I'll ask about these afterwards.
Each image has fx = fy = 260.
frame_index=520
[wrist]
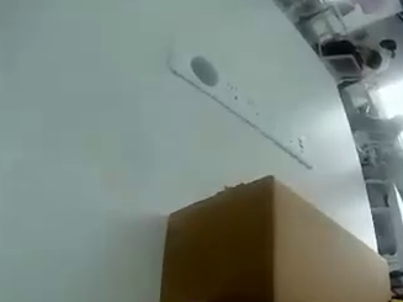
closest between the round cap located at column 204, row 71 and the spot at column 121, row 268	spot at column 121, row 268
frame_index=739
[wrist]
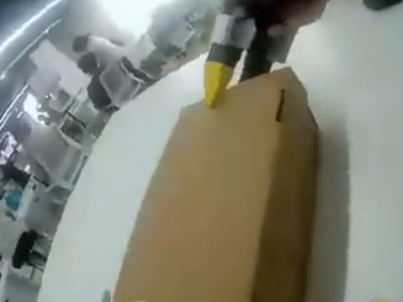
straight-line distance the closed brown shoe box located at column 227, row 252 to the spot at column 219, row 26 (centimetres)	20.9
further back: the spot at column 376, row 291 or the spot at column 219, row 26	spot at column 219, row 26
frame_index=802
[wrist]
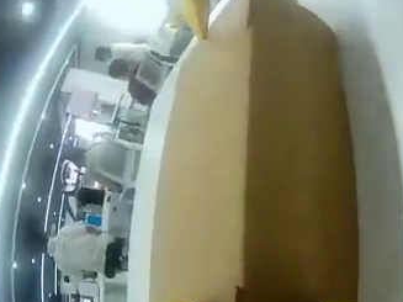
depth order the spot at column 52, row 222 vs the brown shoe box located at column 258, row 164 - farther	spot at column 52, row 222
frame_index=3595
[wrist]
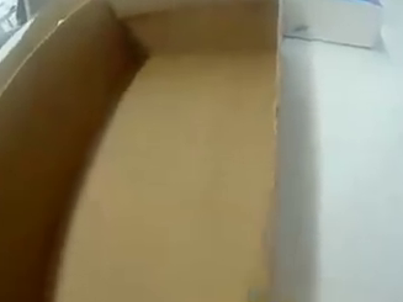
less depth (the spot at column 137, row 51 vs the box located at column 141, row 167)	box located at column 141, row 167
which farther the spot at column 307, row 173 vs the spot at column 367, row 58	spot at column 367, row 58
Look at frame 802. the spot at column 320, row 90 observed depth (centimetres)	15.8
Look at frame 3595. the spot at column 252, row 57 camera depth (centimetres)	22.7
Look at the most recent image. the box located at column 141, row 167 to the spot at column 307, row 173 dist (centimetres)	11.1
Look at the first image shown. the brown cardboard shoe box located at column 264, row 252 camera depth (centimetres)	11.0
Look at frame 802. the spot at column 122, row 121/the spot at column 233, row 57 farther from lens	spot at column 122, row 121
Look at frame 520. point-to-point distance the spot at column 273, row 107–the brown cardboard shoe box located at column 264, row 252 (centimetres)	31.6
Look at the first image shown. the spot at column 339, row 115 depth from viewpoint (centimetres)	77.4
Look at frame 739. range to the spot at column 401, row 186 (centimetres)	17.9
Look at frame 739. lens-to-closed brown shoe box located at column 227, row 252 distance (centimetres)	15.7
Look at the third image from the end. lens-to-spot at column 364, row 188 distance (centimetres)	20.5
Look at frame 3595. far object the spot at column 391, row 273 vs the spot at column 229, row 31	spot at column 229, row 31
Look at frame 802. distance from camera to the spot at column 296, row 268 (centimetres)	10.3
